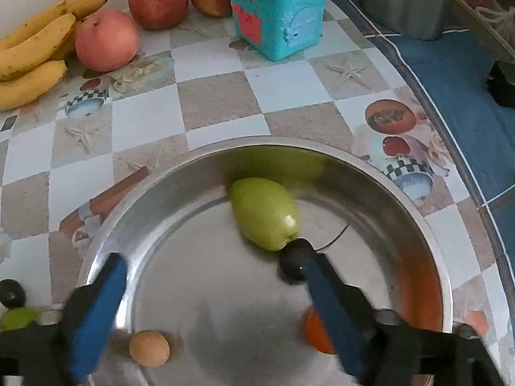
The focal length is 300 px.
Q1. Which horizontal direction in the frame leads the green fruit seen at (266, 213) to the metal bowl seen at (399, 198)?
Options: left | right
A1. right

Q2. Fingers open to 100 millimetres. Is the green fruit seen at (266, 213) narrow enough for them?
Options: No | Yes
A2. Yes

